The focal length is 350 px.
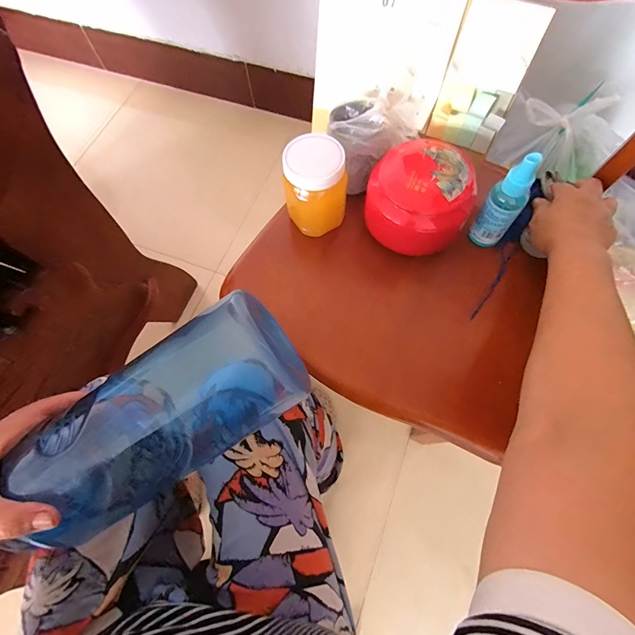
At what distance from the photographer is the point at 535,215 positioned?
0.43 meters

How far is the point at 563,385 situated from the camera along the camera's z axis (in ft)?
0.86

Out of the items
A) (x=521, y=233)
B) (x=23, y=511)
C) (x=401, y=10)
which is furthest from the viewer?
(x=521, y=233)

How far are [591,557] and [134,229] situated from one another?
1.17 meters

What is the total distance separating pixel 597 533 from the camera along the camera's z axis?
0.20 metres

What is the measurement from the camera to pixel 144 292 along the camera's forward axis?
2.300ft

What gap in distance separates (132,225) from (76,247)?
56.2cm

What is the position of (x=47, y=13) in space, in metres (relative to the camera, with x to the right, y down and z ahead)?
(-0.857, -0.967, 1.098)

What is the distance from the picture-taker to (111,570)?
1.124 feet

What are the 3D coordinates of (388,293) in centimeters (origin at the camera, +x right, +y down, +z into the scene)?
(9.4, -3.2, 45.6)

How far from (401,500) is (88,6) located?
172.5 cm

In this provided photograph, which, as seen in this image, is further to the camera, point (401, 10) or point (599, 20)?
point (599, 20)

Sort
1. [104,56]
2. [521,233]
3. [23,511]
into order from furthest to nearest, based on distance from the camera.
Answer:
[104,56] > [521,233] > [23,511]

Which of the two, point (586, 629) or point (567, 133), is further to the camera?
point (567, 133)

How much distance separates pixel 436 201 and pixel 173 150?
3.266ft

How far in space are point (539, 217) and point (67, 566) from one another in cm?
63.1

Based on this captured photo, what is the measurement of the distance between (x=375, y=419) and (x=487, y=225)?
1.657 ft

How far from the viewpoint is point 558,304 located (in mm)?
318

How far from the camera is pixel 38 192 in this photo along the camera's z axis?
42.5 cm

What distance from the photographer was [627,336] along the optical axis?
0.29 metres

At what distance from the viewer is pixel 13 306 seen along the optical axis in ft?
1.54

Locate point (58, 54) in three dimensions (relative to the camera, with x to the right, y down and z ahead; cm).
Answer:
(-91.8, -93.2, 122.6)

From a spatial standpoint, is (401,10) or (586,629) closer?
(586,629)
